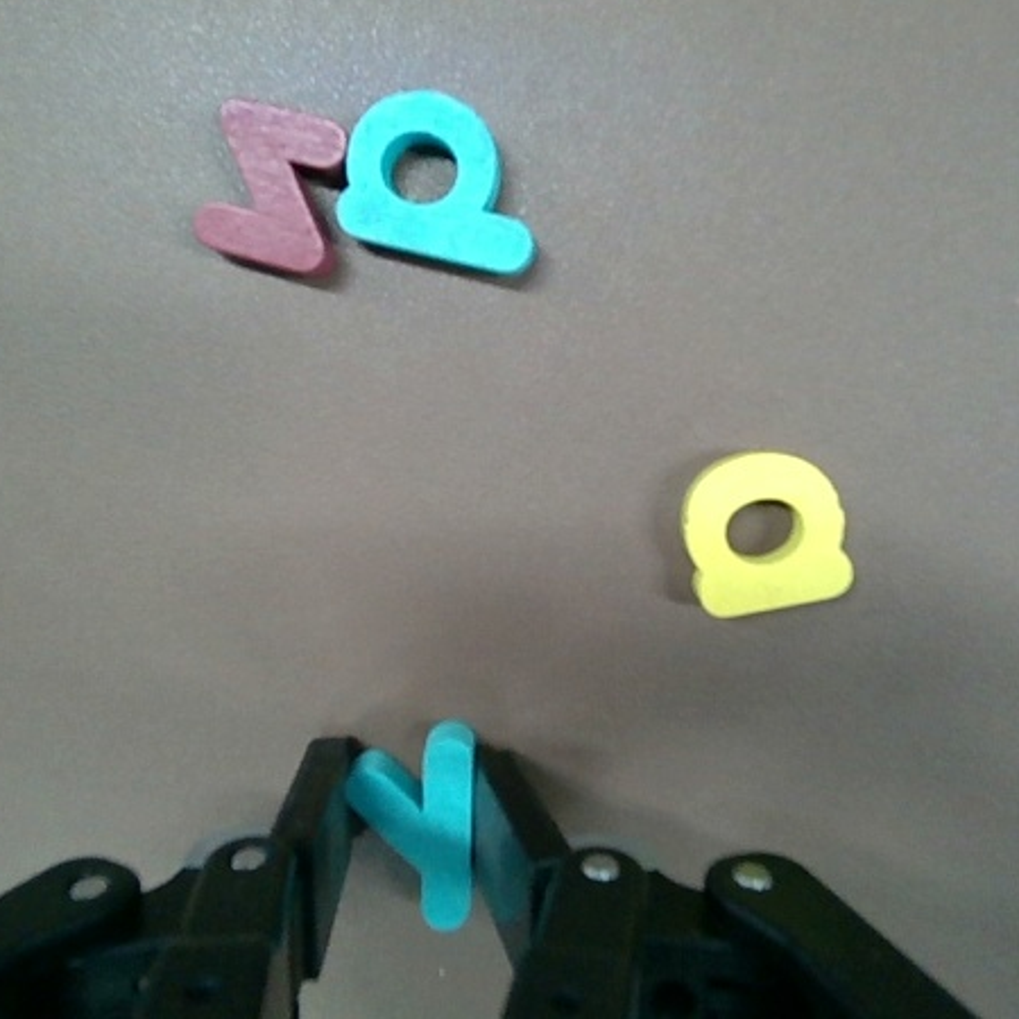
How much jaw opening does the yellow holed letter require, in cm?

2.4 cm

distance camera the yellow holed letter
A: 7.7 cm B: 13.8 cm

B

